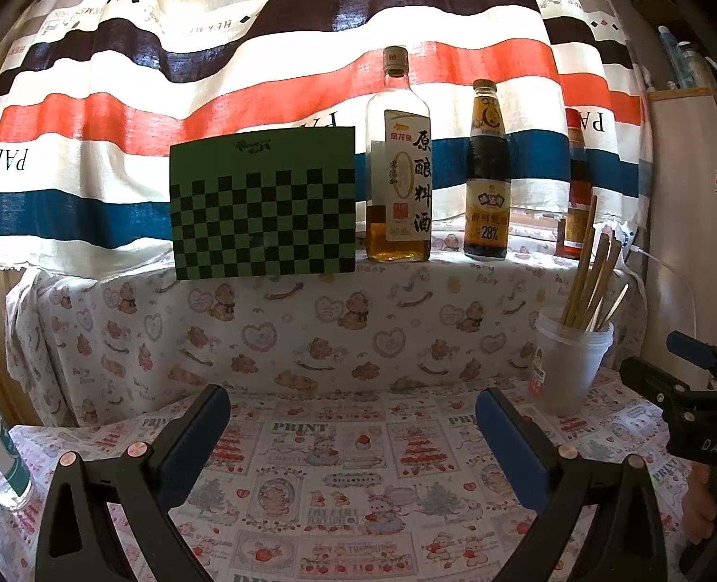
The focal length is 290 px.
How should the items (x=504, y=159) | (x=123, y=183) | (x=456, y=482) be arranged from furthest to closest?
1. (x=504, y=159)
2. (x=123, y=183)
3. (x=456, y=482)

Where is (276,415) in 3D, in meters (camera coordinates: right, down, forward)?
(-0.084, 0.127, 0.271)

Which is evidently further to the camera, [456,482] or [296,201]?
[296,201]

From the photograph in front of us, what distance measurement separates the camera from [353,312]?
286 mm

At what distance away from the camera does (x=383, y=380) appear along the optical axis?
1.018ft

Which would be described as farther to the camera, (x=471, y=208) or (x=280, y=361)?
(x=471, y=208)

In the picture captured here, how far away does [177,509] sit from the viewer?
13.7 centimetres

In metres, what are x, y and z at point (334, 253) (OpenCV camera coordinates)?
(-0.021, -0.033, 0.254)

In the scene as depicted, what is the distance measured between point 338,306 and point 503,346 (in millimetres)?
210

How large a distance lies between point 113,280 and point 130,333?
6.7 cm

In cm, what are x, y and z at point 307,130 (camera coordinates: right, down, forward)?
(-4.2, -13.7, 21.9)

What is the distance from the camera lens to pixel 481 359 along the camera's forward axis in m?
0.326

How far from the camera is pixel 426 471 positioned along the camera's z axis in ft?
0.654

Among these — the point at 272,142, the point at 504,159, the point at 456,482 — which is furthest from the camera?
the point at 504,159

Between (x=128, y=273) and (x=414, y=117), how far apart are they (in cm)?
36.9

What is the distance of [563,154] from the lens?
27.3cm

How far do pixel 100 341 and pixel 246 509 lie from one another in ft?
0.950

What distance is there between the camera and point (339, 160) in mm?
230

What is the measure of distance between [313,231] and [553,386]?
28.8cm

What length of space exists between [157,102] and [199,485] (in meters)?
0.432

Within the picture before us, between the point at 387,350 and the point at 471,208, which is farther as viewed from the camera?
the point at 471,208

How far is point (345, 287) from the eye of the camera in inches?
11.03

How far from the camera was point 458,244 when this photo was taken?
39.6cm
